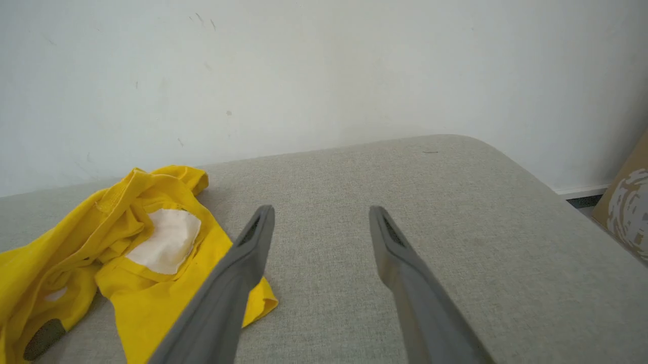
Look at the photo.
In this image, the depth of the spot at (220, 195) is roughly 315 millimetres.
The spot at (431, 320) sits 62 millimetres from the camera.
Along the camera's viewing axis, the spot at (233, 158) is 558 millimetres out.
The spot at (443, 166) sits 324 millimetres from the camera.
The range from the camera to the spot at (437, 38) is 426 millimetres.
The spot at (46, 262) lies at a distance from the spot at (437, 38) of about 577 millimetres.
